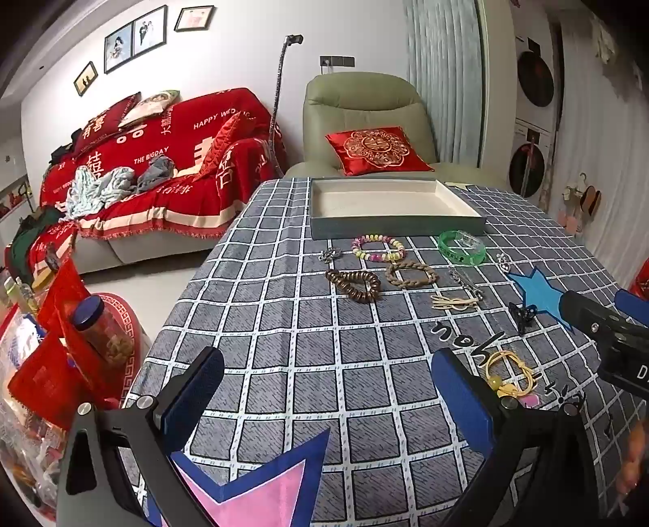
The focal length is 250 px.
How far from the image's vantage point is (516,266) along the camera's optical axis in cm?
29.4

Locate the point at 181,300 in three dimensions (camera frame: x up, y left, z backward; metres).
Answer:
(-0.028, 0.170, -0.256)

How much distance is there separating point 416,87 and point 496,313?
1842 mm

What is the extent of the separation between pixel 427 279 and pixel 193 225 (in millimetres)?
1058

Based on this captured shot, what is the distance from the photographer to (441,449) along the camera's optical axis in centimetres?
13.1

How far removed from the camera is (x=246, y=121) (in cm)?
99.3

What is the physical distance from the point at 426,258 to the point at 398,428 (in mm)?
226

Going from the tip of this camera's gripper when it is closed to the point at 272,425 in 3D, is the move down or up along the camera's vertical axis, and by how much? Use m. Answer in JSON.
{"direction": "down", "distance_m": 0.073}

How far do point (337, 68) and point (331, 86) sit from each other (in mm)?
501

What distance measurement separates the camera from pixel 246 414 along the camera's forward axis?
0.163 metres

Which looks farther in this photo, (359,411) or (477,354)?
(477,354)

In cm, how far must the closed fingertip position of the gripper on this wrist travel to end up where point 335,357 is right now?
8.1

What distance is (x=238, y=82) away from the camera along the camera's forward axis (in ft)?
4.343

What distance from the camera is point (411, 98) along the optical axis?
1189mm

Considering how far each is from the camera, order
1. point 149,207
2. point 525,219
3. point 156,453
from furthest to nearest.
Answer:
point 149,207
point 525,219
point 156,453

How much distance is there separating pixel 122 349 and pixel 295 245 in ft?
1.498

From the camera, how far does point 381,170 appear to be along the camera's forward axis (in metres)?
0.980

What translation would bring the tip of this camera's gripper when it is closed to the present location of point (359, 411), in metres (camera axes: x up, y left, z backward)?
(-0.063, -0.024, -0.033)

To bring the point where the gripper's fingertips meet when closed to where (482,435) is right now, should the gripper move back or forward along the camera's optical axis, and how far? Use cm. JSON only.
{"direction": "back", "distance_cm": 7.4}

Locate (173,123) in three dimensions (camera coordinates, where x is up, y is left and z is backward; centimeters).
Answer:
(103.9, 103.3, -121.0)

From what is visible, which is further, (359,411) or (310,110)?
(310,110)

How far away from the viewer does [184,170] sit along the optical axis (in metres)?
1.325

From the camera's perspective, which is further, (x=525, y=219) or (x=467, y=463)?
(x=525, y=219)

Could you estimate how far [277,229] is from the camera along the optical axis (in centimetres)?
39.7

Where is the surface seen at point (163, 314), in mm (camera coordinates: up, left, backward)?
(-178, 789, -1008)

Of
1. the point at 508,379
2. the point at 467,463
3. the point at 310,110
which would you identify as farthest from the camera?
the point at 310,110

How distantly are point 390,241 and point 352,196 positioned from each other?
19.5 centimetres
